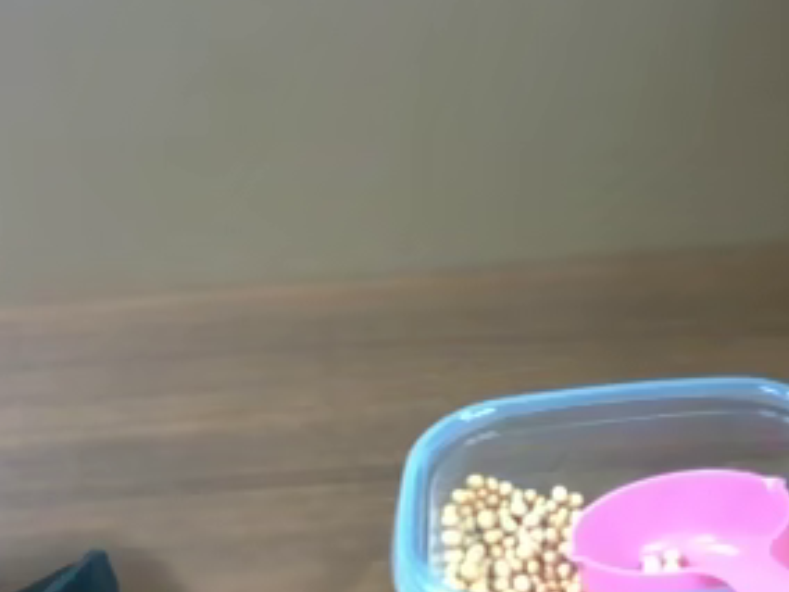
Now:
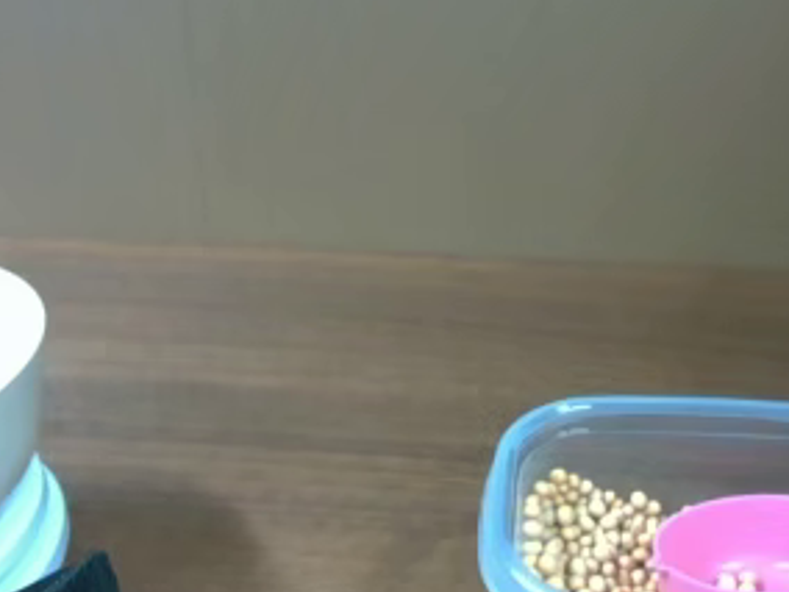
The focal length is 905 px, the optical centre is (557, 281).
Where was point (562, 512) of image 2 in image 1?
[482, 517]
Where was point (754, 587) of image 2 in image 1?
[677, 564]
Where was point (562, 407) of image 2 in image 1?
[465, 414]
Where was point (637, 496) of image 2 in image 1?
[558, 490]
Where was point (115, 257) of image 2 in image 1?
[23, 321]
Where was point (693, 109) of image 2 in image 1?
[588, 101]
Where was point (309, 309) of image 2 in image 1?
[227, 349]
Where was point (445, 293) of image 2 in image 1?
[365, 314]
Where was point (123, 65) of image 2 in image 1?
[5, 125]
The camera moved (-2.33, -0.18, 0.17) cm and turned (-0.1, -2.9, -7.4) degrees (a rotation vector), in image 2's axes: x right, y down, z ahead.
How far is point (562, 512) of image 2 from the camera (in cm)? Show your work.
In image 1: (482, 517)
Lens distortion: small
Without the rotation = (482, 517) rotated by (0.1, 2.9, 7.4) degrees = (498, 506)
Shift in x = 498 − 562 = -64 px
Pixels from centre = 498 − 557 = -59 px
Depth = (focal length × move right − pixels from centre × move ahead) / shift = (905 × (-2.33) − (-59) × 0.17) / (-64) = (-2108.65 − (-10.03)) / (-64) = -2098.62 / (-64) = 32.8 cm
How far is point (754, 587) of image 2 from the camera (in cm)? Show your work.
In image 1: (677, 564)
Lens distortion: small
Without the rotation = (677, 564) rotated by (0.1, 2.9, 7.4) degrees = (686, 580)
Shift in x = 686 − 754 = -68 px
Pixels from centre = 686 − 557 = 129 px
Depth = (focal length × move right − pixels from centre × move ahead) / shift = (905 × (-2.33) − 129 × 0.17) / (-68) = (-2108.65 − 21.93) / (-68) = -2130.58 / (-68) = 31.3 cm
